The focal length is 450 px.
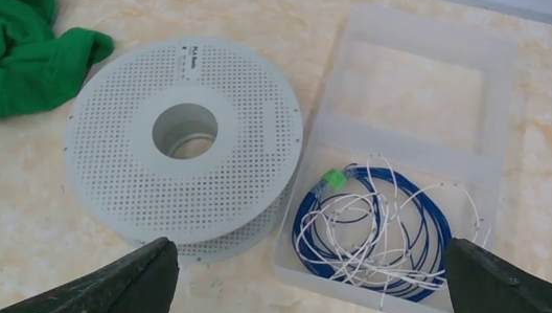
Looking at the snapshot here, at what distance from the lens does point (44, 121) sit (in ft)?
1.578

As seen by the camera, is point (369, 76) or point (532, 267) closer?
point (532, 267)

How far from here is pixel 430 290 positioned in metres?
0.382

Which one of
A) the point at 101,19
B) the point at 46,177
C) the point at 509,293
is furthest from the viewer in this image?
the point at 101,19

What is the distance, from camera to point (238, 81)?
416 millimetres

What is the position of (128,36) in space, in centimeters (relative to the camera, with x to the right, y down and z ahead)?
(-16.1, -13.2, 52.8)

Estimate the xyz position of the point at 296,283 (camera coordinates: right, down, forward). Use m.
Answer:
(0.018, 0.108, 0.380)

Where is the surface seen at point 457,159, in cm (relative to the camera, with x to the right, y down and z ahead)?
(18.5, 0.3, 44.3)

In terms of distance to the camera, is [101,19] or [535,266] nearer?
[535,266]

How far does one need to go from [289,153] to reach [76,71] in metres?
0.244

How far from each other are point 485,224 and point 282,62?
273 mm

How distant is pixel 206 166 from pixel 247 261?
0.096 m

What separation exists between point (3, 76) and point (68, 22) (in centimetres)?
12.3

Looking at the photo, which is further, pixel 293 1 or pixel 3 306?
pixel 293 1

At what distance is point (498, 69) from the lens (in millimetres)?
497

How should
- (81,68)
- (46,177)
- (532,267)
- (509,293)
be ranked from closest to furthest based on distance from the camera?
1. (509,293)
2. (532,267)
3. (46,177)
4. (81,68)

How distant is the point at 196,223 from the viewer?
13.99 inches

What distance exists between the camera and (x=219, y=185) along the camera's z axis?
37.0 centimetres

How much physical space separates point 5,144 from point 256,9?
298 mm

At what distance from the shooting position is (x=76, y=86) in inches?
19.15

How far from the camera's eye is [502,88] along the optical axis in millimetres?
484

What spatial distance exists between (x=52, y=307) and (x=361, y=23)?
0.497m

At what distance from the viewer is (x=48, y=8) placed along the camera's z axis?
527 millimetres
